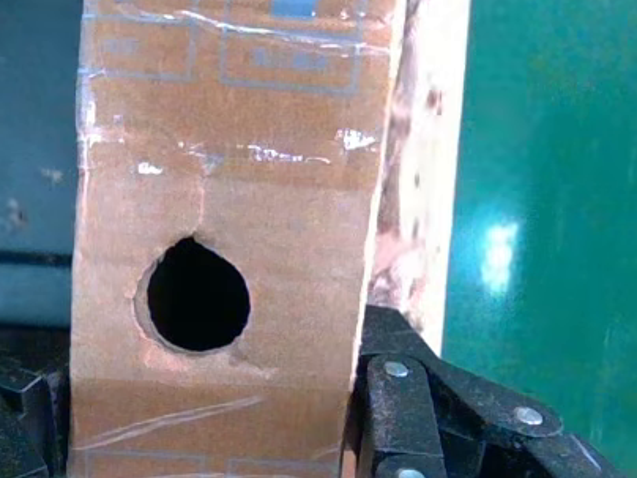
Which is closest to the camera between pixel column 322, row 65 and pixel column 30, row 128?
pixel column 322, row 65
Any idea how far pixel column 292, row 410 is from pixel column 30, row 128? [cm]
35.3
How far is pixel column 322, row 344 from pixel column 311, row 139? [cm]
3.3
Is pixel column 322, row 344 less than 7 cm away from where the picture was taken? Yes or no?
no
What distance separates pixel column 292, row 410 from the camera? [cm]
11.7
